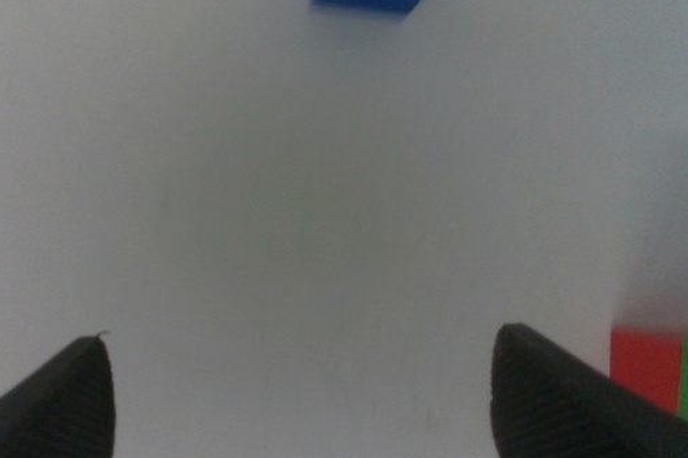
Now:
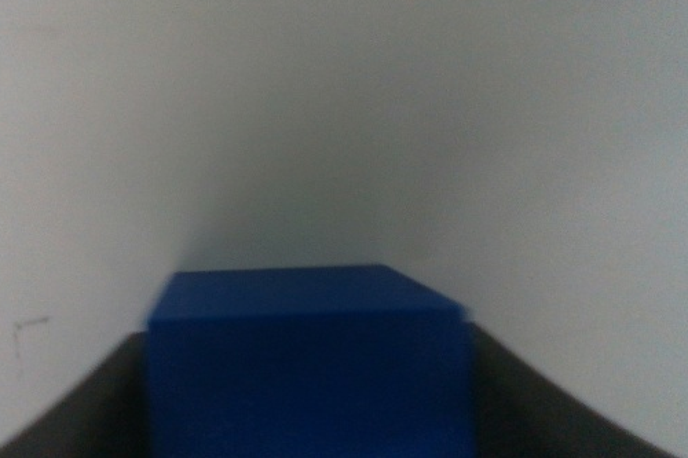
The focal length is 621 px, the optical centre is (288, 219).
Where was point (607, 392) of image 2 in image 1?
[515, 19]
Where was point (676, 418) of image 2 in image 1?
[547, 39]
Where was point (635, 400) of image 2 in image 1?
[528, 26]
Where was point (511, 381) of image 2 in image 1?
on the gripper
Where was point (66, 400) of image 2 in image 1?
on the gripper
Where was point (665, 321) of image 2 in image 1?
out of view
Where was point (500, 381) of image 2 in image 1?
on the gripper
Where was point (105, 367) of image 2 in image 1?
on the gripper
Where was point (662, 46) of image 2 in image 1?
out of view
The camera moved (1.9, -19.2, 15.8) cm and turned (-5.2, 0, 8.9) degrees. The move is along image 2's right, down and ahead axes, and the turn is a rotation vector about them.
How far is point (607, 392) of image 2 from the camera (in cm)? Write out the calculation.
In image 1: (515, 19)
Lens distortion: small
Corrected for the turn = (515, 19) rotated by (5.2, 0, -8.9) degrees = (484, -80)
Shift in y = -80 - 392 = -472 px
Pixels from centre = -80 - 219 = -299 px
Depth = (focal length * move down - pixels from centre * move ahead) / shift = (621 * (-19.2) - (-299) * 15.8) / (-472) = (-11923.2 - (-4724.2)) / (-472) = -7199 / (-472) = 15.3 cm
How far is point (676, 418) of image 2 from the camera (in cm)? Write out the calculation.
In image 1: (547, 39)
Lens distortion: small
Corrected for the turn = (547, 39) rotated by (5.2, 0, -8.9) degrees = (519, -64)
Shift in y = -64 - 418 = -482 px
Pixels from centre = -64 - 219 = -283 px
Depth = (focal length * move down - pixels from centre * move ahead) / shift = (621 * (-19.2) - (-283) * 15.8) / (-482) = (-11923.2 - (-4471.4)) / (-482) = -7451.8 / (-482) = 15.5 cm
